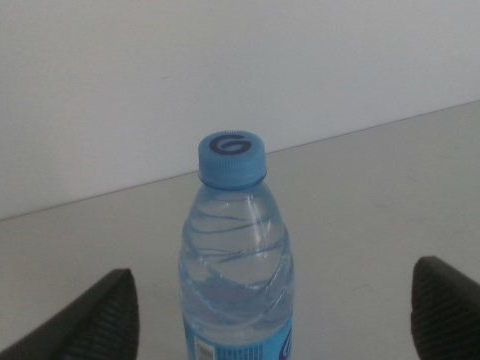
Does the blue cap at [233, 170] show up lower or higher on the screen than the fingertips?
Higher.
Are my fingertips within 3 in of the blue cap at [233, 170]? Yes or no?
No.
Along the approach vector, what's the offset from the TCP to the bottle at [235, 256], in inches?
4
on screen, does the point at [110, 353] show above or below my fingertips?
Below.
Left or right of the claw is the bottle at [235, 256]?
left
